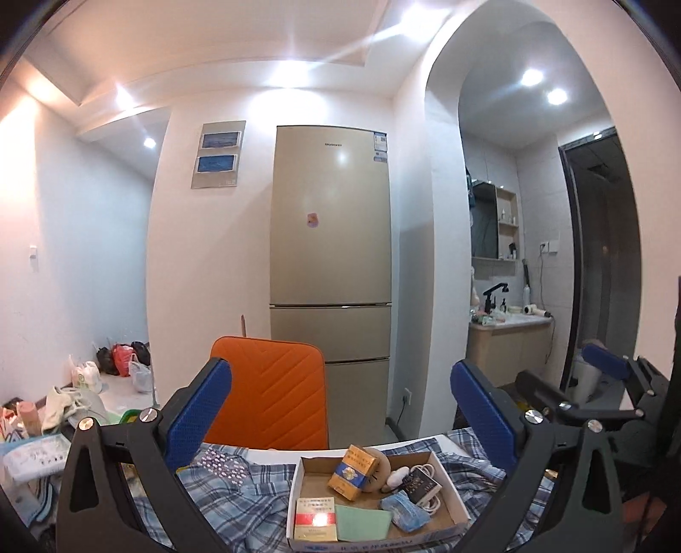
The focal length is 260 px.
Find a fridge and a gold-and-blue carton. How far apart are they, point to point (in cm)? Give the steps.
Fridge: pixel (330, 235), depth: about 106.5 cm
Gold-and-blue carton: pixel (358, 465), depth: about 33.3 cm
Gap in the image plane: about 48.7 cm
Depth gap = 106.5 - 33.3 = 73.2 cm
Straight-line distance = sqrt(gap in the image plane^2 + depth gap^2) = sqrt(48.7^2 + 73.2^2) = 87.9 cm
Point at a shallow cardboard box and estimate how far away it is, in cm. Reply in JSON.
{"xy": [308, 467], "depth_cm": 37.2}
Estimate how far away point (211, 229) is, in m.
1.452
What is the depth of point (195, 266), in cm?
144.2
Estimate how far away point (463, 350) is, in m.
1.273
